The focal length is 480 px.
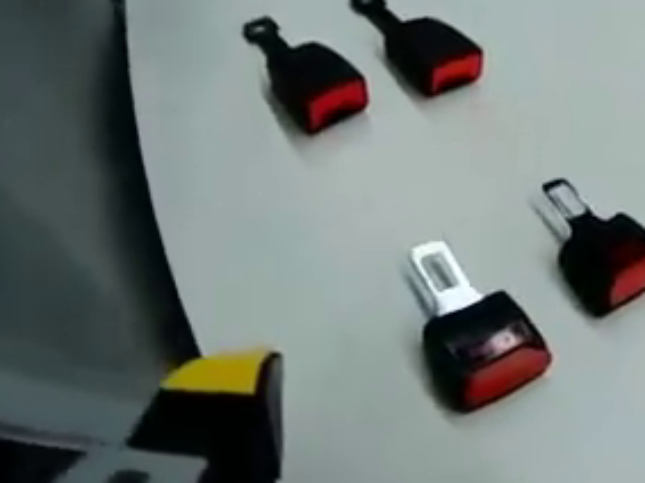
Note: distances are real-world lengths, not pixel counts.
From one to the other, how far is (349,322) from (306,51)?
0.628 feet

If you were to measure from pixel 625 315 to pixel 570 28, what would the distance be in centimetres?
28.6

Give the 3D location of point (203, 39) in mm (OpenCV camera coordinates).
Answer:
(-113, -165, 389)

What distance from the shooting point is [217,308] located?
10.13 inches

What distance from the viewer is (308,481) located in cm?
20.7

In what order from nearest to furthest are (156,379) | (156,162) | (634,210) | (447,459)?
1. (447,459)
2. (156,379)
3. (634,210)
4. (156,162)

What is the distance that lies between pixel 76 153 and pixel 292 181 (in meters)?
0.169

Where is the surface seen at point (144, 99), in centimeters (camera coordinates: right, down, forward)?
(-14.6, -10.1, 35.3)

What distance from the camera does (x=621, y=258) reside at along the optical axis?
0.698 feet

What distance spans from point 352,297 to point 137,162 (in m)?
0.196

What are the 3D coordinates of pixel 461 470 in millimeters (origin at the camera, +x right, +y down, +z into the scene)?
(55, 108, 201)

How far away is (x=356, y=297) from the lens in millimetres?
253

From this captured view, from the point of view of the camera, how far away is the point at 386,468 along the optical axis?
20.7cm

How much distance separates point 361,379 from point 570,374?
0.104 metres

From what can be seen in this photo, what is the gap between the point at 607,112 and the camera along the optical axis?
0.999 ft

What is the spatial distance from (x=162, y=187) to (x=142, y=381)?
0.129 meters

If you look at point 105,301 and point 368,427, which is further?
point 105,301

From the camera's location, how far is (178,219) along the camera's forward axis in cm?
29.0

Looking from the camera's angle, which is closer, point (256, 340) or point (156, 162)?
point (256, 340)

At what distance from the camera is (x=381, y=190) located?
288mm

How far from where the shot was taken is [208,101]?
0.344 meters

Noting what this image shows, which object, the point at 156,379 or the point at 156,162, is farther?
the point at 156,162

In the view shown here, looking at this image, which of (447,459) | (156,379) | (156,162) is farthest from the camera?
(156,162)
